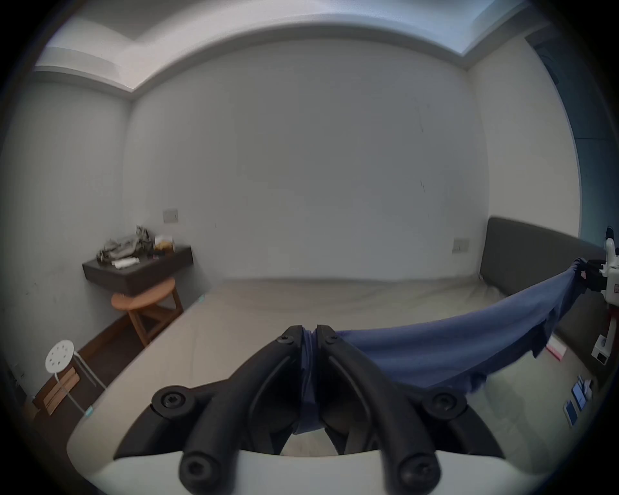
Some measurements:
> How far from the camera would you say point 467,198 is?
96.6 cm
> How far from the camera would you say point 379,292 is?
100.1 cm
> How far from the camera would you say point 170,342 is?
56.6 cm
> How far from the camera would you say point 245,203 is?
109.5 cm
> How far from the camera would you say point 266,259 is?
118.3 cm
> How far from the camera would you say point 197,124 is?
96.5 cm
